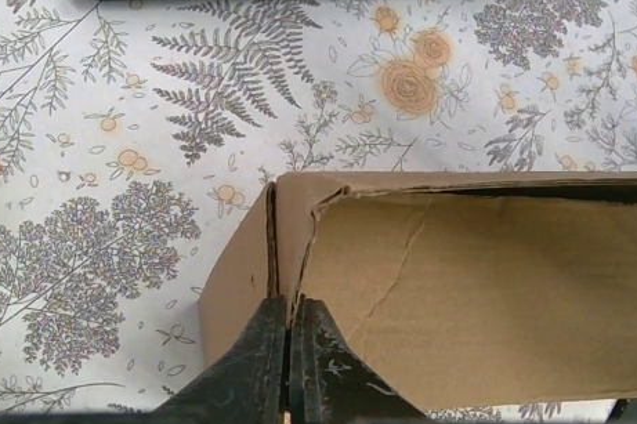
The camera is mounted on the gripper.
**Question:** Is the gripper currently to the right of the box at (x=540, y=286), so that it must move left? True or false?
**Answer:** False.

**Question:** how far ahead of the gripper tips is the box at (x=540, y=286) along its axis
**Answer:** 2.9 cm ahead.

